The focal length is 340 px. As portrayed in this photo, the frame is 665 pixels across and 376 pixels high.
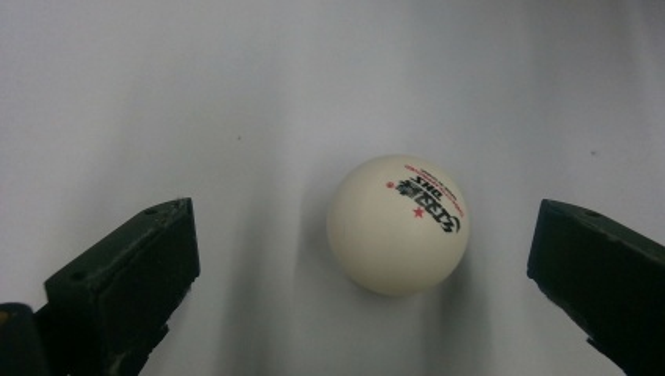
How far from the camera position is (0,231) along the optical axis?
0.125m

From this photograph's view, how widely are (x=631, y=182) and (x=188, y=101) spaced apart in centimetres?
17.7

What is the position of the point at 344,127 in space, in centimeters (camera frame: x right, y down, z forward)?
(0.5, -2.4, 13.7)

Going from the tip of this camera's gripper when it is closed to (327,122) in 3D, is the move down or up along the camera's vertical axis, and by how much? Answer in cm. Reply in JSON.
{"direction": "up", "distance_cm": 3.4}

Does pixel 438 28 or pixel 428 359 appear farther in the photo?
pixel 438 28

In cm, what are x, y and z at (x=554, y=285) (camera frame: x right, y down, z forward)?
(5.3, 2.3, 8.1)

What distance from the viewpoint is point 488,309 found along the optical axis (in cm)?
11.4

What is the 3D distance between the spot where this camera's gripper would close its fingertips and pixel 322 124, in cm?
4.3

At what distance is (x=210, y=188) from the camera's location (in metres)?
0.129

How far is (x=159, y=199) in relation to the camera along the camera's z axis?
0.421ft

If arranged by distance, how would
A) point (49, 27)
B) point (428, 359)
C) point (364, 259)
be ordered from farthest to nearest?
point (49, 27)
point (428, 359)
point (364, 259)

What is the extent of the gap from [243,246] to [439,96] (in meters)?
0.098

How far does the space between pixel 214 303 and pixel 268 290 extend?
19 millimetres

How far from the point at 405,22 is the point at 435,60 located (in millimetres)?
24

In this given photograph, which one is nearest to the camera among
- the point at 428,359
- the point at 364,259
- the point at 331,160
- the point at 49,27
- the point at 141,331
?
the point at 141,331

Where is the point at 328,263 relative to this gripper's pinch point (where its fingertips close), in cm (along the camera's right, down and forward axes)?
(-1.1, 1.9, 0.6)

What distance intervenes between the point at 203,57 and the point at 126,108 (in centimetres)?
3.9

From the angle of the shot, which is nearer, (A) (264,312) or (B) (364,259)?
(B) (364,259)

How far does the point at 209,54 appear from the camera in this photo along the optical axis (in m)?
0.149

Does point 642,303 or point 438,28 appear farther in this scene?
point 438,28

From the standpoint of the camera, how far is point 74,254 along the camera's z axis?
12.2 centimetres

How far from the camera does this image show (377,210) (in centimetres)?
8.4

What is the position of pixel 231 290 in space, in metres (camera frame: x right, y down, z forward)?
(-0.035, 0.035, 0.117)

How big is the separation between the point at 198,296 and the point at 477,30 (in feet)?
0.520

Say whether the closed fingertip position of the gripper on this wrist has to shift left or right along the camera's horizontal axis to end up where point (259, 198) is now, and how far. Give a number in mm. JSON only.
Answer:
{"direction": "left", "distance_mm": 37}

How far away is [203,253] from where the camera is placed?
122mm

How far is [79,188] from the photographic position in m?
0.130
